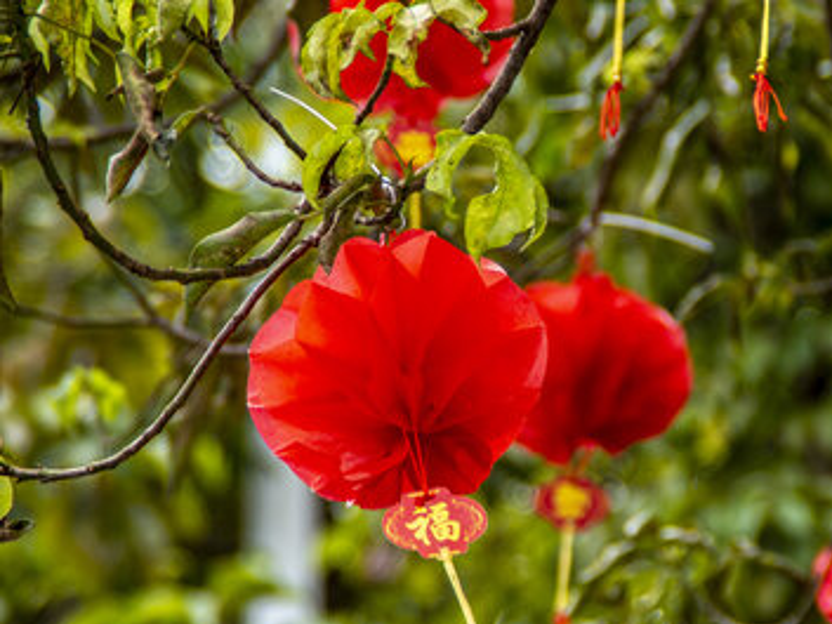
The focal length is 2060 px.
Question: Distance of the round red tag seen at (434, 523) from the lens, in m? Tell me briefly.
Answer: That's 1.38m.

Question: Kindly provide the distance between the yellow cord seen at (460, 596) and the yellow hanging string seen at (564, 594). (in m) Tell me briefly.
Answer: About 0.48m apart.

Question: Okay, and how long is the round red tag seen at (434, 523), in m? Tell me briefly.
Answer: around 0.07m

